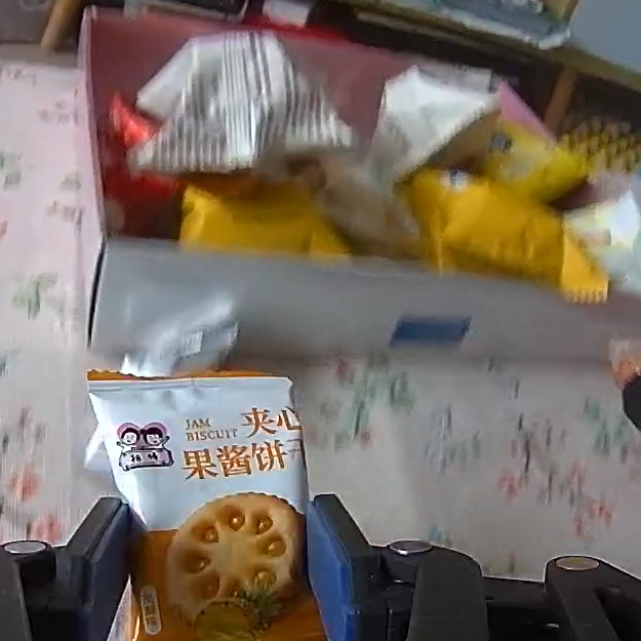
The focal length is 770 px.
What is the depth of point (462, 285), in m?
0.267
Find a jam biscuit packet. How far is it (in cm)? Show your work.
Location: (202, 452)
Endpoints: (142, 525), (307, 500)
Size in the image = √((307 − 142)² + (525 − 500)²) = 167 px
Actual size ≈ 3.1 cm
Depth = focal length × actual size / size in the image = 770 × 3.1 / 167 = 14.3 cm
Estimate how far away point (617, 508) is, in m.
0.264
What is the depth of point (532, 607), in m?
0.089
